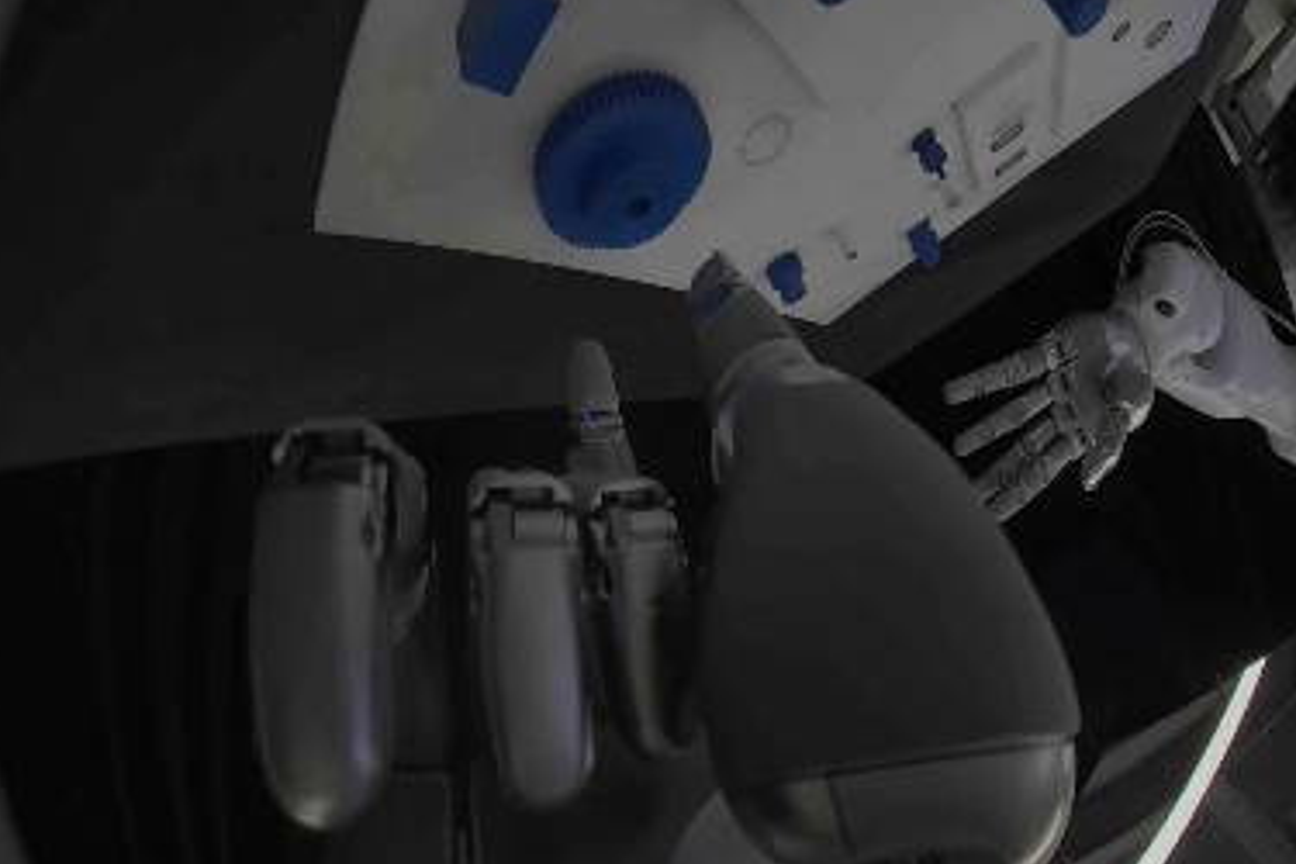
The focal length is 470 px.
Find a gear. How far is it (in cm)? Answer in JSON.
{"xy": [620, 150], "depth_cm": 12.7}
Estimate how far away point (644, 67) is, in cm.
12.3
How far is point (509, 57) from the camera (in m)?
0.077
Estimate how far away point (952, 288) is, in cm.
49.9
